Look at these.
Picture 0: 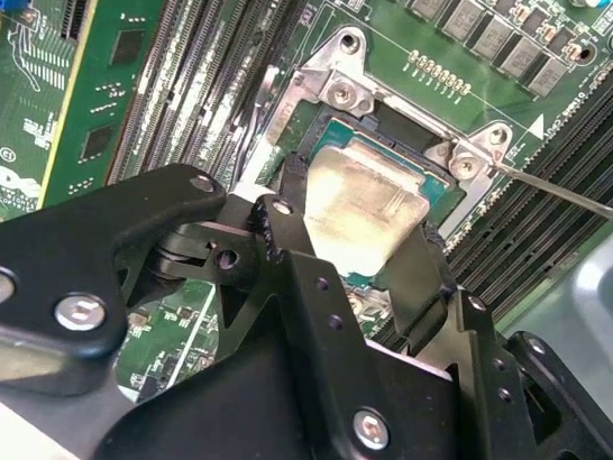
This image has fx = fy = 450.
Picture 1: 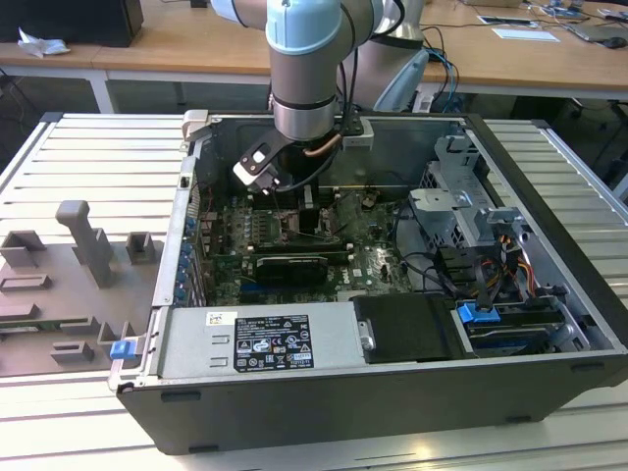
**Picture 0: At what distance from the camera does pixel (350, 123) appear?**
5.5 inches or so.

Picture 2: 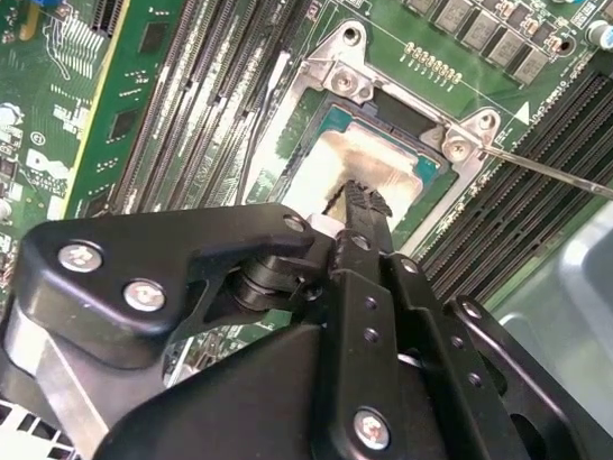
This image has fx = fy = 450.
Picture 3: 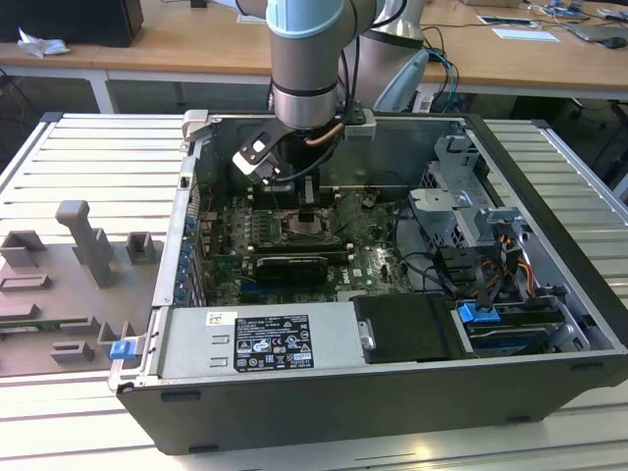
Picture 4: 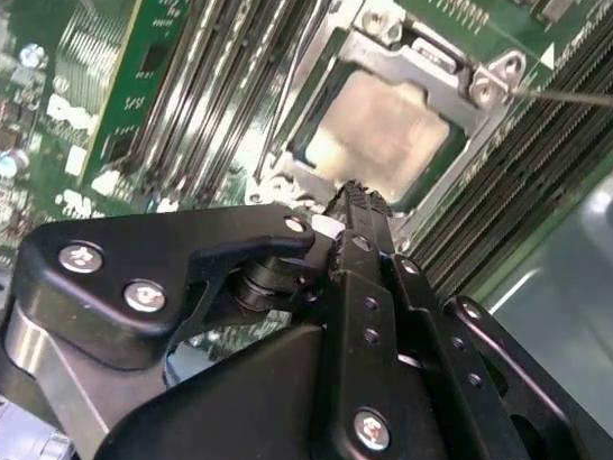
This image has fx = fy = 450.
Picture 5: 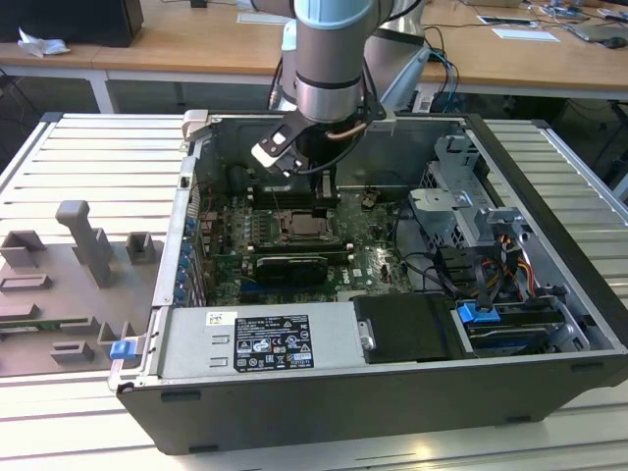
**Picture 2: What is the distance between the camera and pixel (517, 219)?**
6.8 inches, roughly.

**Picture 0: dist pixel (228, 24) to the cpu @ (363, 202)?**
Just about 2.6 inches.

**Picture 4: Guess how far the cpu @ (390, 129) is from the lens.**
About 6.4 inches.

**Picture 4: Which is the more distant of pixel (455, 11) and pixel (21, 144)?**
My answer is pixel (21, 144).

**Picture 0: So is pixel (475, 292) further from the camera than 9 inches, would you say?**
nope

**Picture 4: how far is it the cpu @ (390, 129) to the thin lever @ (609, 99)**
Around 3.2 inches.

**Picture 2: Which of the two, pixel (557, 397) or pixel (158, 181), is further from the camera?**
Pixel (158, 181) is farther.

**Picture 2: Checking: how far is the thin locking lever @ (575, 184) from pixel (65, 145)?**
Looks like 7.4 inches.

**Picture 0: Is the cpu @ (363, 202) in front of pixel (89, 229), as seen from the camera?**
nope

